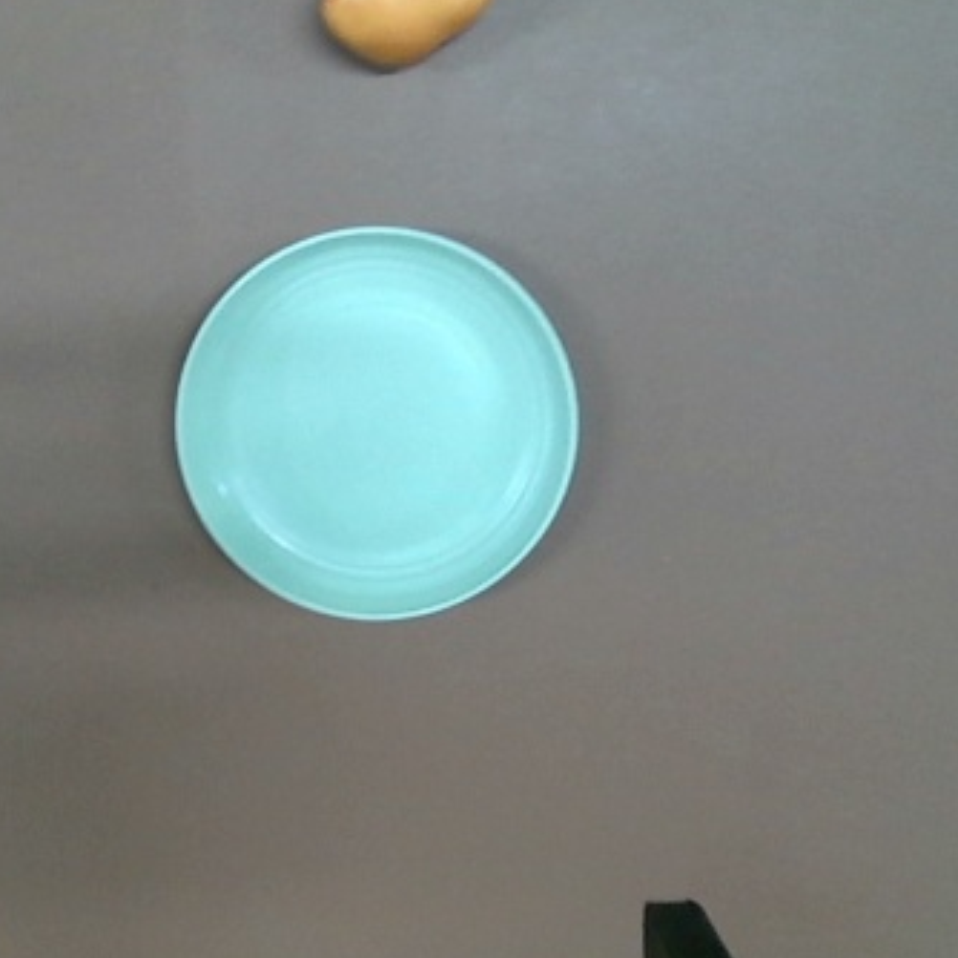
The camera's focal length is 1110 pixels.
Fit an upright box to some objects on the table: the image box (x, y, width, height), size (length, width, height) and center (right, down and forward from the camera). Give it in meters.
turquoise plate: [175, 227, 402, 393], [0.195, 0.193, 0.018], [-0.051, -0.026, 0.561] m

